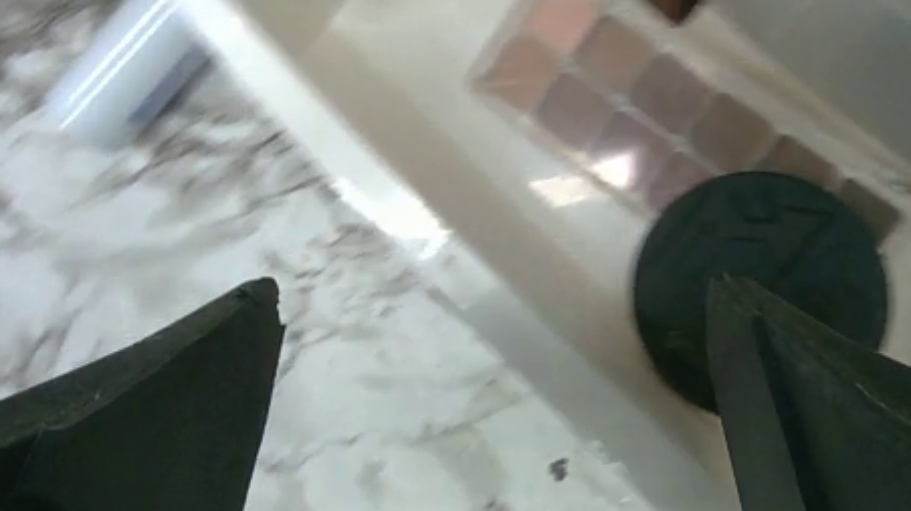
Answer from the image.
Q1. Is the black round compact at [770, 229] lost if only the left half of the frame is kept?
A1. Yes

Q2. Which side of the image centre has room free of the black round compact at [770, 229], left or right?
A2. Left

